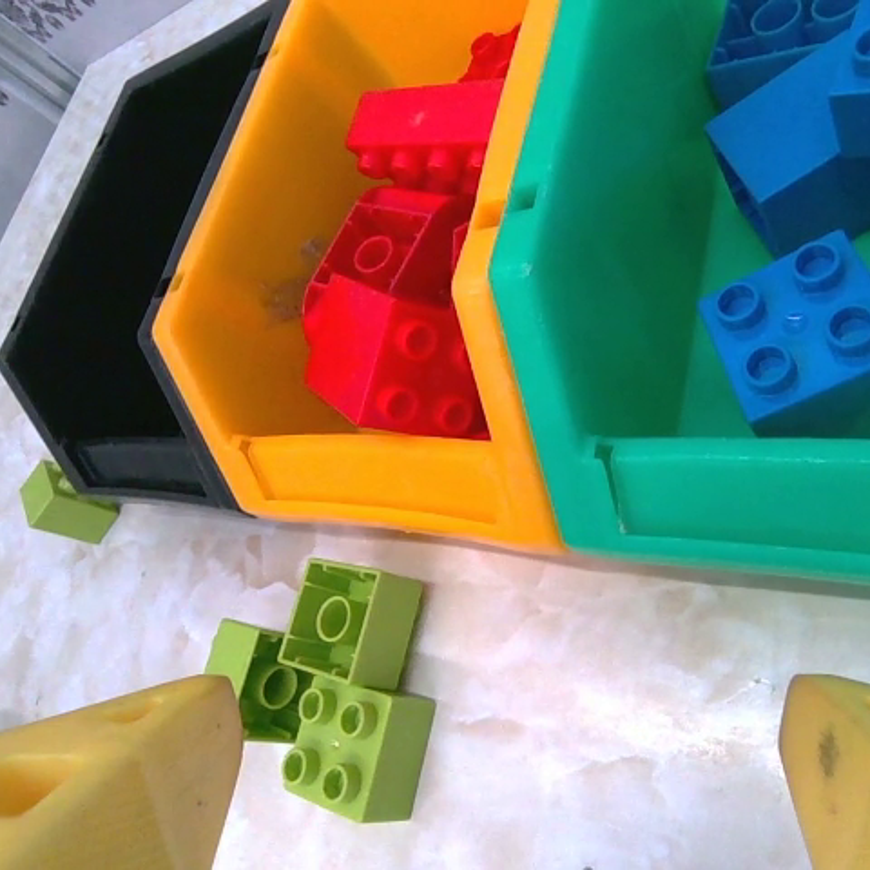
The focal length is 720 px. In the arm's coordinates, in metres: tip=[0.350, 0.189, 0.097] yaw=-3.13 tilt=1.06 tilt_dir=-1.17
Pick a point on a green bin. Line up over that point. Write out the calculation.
Green bin: at (798, 526)
Where the gripper would land: (725, 753)
Error right in the image: about 0.031 m
Error up in the image: about 0.035 m
Image right, in the arm's axes = (cos(yaw), sin(yaw)) = (cos(-3.13), sin(-3.13)) = (-1.000, -0.012)
Image up, in the arm's axes = (-sin(yaw), cos(yaw)) = (0.012, -1.000)
Move = error right * image right + error up * image up = 0.031 * (-1.000, -0.012) + 0.035 * (0.012, -1.000) = (-0.031, -0.035) m
Goal = tip + move = (0.350, 0.189) + (-0.031, -0.035) = (0.319, 0.154) m
Length of the move = sqrt((-0.031)^2 + (-0.035)^2) = 0.047 m
Lined up before moving (within 0.02 m)? 0.047 >= 0.02, so no
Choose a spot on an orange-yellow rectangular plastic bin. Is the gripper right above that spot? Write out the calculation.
Orange-yellow rectangular plastic bin: at (363, 475)
Where the gripper would land: (725, 753)
Error right in the image: about -0.073 m
Error up in the image: about 0.070 m
Image right, in the arm's axes = (cos(yaw), sin(yaw)) = (cos(-3.13), sin(-3.13)) = (-1.000, -0.012)
Image up, in the arm's axes = (-sin(yaw), cos(yaw)) = (0.012, -1.000)
Move = error right * image right + error up * image up = -0.073 * (-1.000, -0.012) + 0.070 * (0.012, -1.000) = (0.074, -0.069) m
Goal = tip + move = (0.350, 0.189) + (0.074, -0.069) = (0.424, 0.120) m
Length of the move = sqrt(0.074^2 + (-0.069)^2) = 0.101 m
Lined up (within 0.02 m)? 0.101 >= 0.02, so no
